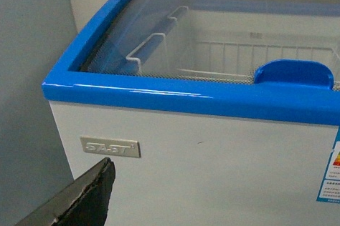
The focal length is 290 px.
Where along the depth axis is the blue lid handle at pixel [293, 73], counting from the camera (millimeters)? A rough figure will do. Number only.
283
Sideways, where's the blue lid handle at pixel [293, 73] compared to the fingertips (millimeters)? A rough figure will do.
right: 82
